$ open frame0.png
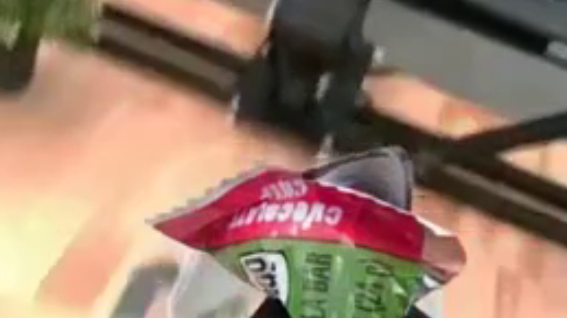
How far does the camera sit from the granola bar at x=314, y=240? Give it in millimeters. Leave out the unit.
89

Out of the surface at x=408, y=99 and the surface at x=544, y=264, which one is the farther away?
surface at x=408, y=99

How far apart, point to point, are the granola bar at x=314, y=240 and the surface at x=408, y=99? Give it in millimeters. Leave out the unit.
809

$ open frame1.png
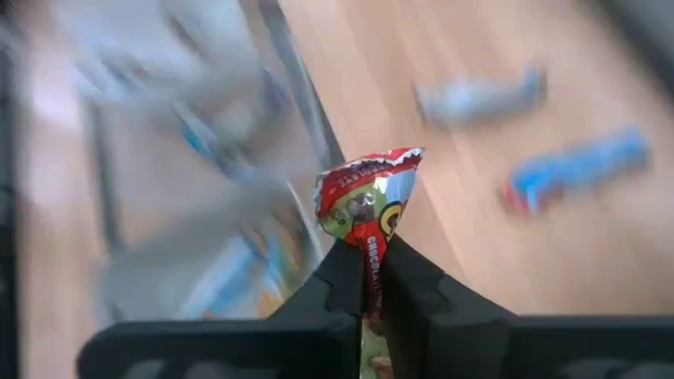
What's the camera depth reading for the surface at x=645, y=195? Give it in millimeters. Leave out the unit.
298

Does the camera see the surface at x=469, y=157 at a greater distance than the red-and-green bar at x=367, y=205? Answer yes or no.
yes

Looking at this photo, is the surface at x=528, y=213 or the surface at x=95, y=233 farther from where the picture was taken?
surface at x=95, y=233

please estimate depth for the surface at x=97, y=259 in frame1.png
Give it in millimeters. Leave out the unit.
382

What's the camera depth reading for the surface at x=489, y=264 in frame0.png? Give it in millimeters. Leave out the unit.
727

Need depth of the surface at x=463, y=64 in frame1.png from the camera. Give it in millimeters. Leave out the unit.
367

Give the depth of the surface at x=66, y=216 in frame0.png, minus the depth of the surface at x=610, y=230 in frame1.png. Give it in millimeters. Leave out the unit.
333

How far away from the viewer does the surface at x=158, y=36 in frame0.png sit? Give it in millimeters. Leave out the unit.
826

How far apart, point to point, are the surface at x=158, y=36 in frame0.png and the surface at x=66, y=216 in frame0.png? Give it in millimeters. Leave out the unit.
281

